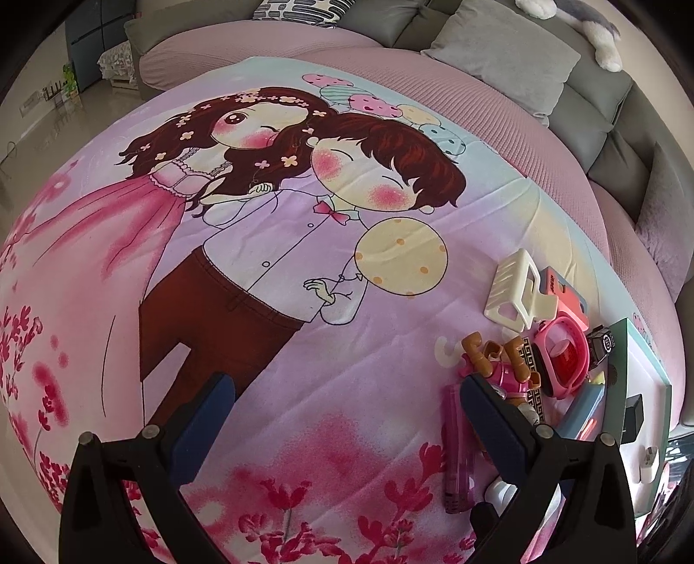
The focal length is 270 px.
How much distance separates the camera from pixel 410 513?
107mm

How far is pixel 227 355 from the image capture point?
0.409ft

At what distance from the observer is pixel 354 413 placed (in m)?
0.126

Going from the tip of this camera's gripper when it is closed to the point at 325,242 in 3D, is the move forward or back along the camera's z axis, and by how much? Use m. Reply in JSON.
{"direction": "forward", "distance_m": 0.035}

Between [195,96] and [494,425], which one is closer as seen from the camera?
[494,425]

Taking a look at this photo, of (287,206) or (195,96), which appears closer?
(287,206)

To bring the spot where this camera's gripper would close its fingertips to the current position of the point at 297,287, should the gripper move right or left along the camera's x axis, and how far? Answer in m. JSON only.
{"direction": "left", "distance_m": 0.027}

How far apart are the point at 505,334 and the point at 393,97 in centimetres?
31.2

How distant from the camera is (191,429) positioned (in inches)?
2.71

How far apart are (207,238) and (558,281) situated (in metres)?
0.269

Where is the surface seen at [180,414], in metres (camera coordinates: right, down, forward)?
(-0.057, 0.040, 0.073)

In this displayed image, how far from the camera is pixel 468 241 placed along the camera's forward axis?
0.616 ft

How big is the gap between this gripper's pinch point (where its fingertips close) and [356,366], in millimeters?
9

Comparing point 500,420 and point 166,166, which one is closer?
point 500,420

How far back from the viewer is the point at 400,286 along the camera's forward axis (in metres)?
0.163

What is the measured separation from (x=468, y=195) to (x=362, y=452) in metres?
0.219

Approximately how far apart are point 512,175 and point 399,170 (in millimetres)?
174

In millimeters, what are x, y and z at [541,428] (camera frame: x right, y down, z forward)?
(65, 43, 63)

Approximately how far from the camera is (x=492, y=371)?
0.425ft

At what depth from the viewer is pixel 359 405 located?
5.06 inches

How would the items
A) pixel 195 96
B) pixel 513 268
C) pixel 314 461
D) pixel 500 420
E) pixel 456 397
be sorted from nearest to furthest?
pixel 500 420, pixel 314 461, pixel 456 397, pixel 513 268, pixel 195 96

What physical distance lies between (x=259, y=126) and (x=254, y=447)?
0.243 metres

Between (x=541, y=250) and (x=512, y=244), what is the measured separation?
0.047m

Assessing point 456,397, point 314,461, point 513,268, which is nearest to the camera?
point 314,461

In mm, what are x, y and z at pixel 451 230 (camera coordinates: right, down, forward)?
(81, -52, 188)

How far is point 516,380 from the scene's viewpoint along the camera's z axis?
0.122 m

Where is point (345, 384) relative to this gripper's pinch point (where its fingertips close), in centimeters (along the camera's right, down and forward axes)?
(0.0, 0.9, 0.1)
